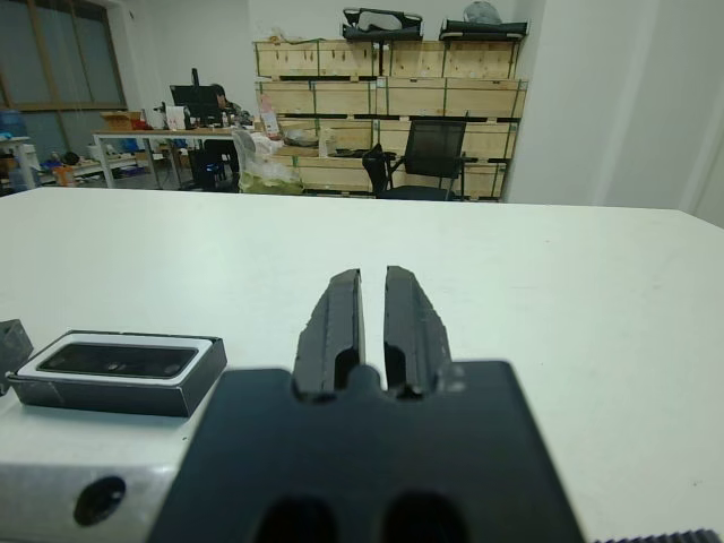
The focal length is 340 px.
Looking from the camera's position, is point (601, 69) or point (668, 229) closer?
point (668, 229)

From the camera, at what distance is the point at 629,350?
0.822 ft

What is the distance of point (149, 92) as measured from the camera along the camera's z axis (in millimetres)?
5197

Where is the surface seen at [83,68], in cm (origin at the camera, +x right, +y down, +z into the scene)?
(-424.2, -324.7, 473.0)

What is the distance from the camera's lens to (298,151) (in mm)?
2785

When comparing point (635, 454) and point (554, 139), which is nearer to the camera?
point (635, 454)

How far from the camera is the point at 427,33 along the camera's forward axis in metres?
2.755

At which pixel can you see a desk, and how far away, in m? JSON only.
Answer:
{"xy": [209, 132], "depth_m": 3.279}

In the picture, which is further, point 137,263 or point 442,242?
point 442,242

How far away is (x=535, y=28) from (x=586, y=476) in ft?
9.499

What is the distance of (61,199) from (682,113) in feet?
10.194

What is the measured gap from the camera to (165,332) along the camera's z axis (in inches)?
10.32

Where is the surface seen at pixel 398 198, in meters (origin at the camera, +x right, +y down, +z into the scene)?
(0.164, -0.606, 2.204)

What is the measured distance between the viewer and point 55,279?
33.8 centimetres

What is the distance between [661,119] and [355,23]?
86.87 inches

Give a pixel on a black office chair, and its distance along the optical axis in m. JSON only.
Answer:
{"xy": [437, 153], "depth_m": 2.365}

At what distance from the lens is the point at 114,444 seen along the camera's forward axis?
6.80 inches

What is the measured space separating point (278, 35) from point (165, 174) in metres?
3.095

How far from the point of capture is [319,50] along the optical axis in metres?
2.640
